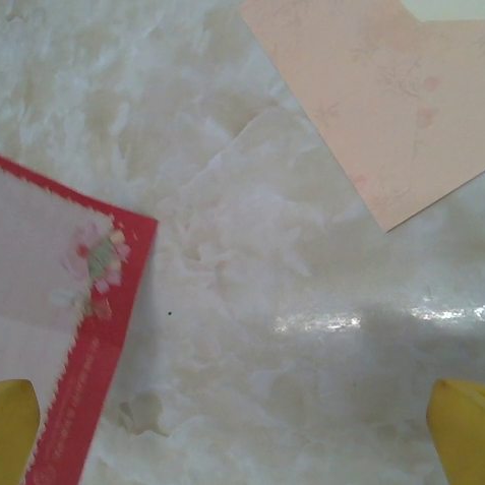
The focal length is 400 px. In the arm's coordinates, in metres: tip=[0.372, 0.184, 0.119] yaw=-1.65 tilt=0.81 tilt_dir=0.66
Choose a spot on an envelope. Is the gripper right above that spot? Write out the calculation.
Envelope: pixel (404, 102)
Going straight down, the gripper lands at: (370, 348)
Offset right in the image ≈ 0.020 m
Offset up in the image ≈ 0.110 m
Image right, in the arm's axes = (cos(yaw), sin(yaw)) = (cos(-1.65), sin(-1.65)) = (-0.079, -0.997)
Image up, in the arm's axes = (-sin(yaw), cos(yaw)) = (0.997, -0.079)
Move = offset right × image right + offset up × image up = 0.020 × (-0.079, -0.997) + 0.110 × (0.997, -0.079) = (0.108, -0.029) m
New position = tip + move = (0.372, 0.184) + (0.108, -0.029) = (0.480, 0.155) m
Length of the move = √(0.108² + (-0.029)²) = 0.112 m
Lined up (within 0.02 m)? 0.112 ≥ 0.02, so no
